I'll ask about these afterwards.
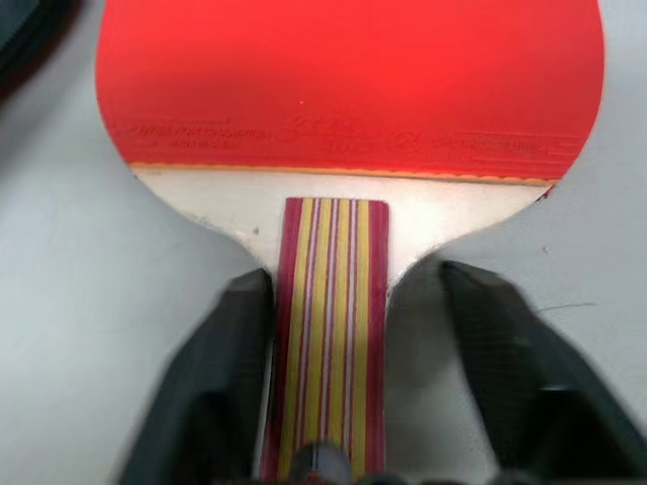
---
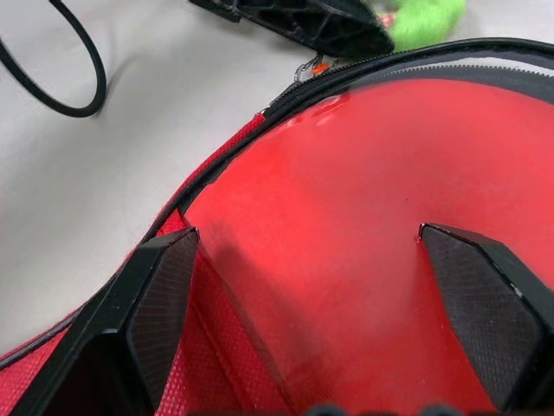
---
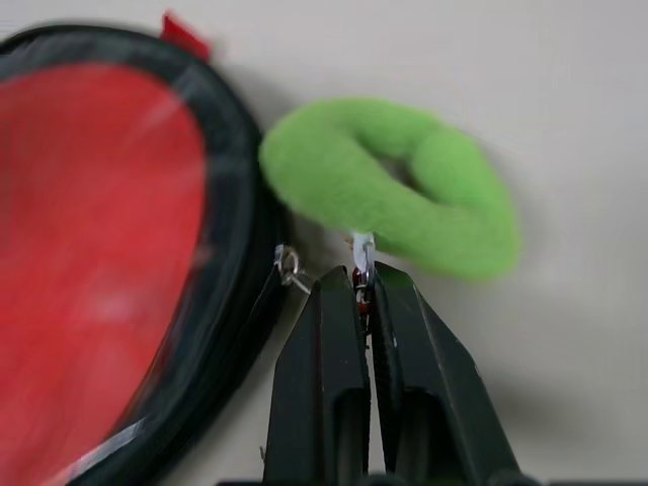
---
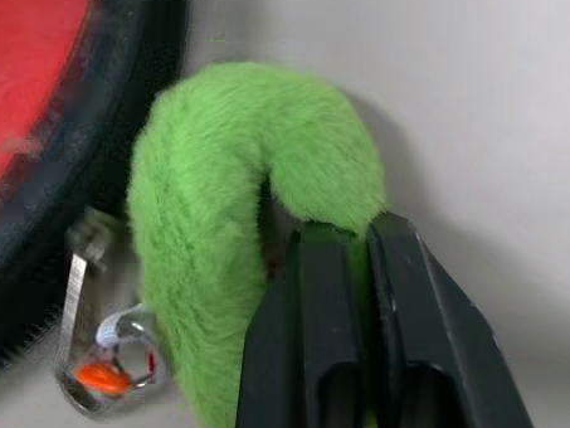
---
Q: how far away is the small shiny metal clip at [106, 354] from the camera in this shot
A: around 99 mm
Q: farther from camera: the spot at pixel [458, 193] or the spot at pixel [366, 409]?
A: the spot at pixel [458, 193]
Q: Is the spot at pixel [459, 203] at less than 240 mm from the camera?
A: yes
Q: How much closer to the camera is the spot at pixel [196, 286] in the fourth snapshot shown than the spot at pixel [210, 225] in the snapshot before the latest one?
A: 35 mm
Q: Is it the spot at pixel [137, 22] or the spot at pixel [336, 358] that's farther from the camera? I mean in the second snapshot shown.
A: the spot at pixel [137, 22]
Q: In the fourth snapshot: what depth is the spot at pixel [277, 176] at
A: around 92 mm
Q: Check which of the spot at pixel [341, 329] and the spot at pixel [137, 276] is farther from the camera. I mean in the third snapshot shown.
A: the spot at pixel [137, 276]
